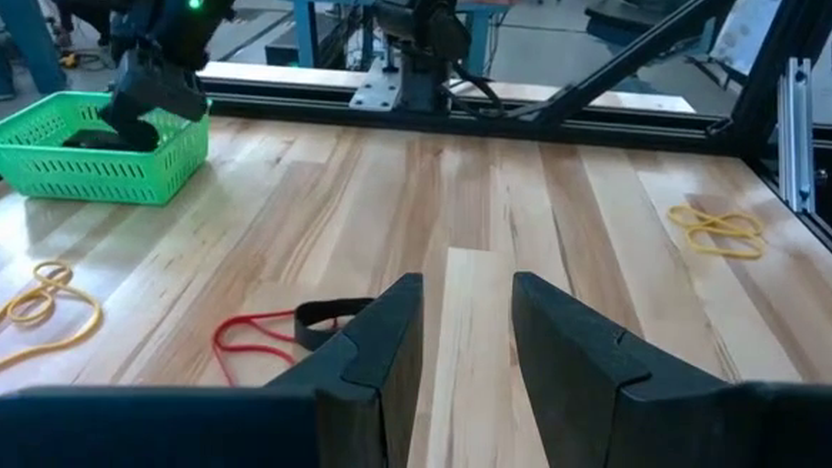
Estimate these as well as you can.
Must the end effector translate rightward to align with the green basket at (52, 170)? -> no
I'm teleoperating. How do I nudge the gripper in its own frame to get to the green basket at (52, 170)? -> left by 31.6 cm; down by 3.6 cm; forward by 26.0 cm
